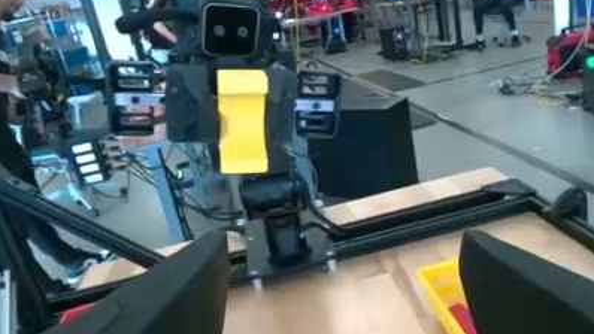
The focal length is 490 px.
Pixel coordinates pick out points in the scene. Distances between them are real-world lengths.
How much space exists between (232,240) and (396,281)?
0.962ft

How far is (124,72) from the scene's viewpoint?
1.266 feet

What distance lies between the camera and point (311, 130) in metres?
0.434

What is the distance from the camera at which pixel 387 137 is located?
8.546 feet

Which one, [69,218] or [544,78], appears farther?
[544,78]

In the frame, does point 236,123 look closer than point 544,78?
Yes

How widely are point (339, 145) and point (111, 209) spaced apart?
1.629m

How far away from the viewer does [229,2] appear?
38.7 centimetres

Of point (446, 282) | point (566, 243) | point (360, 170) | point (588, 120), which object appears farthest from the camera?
point (588, 120)

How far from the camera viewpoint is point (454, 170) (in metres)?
3.083

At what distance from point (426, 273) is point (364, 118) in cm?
217.1

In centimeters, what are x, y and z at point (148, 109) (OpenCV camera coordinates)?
(-12.1, -4.7, 39.6)

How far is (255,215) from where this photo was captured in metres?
0.675

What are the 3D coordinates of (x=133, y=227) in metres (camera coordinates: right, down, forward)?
(-0.977, 0.362, 2.899)

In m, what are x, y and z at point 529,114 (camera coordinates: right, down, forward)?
(1.876, -0.428, 3.848)

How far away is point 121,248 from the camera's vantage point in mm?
644

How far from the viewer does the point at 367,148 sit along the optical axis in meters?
2.686

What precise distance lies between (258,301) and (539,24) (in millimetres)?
5916

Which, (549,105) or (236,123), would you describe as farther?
(549,105)

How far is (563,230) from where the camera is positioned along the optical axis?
63.7cm

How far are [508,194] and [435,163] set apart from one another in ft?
8.642

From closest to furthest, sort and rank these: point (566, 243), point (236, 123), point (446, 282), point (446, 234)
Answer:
point (236, 123) → point (446, 282) → point (566, 243) → point (446, 234)

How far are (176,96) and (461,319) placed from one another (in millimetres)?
361
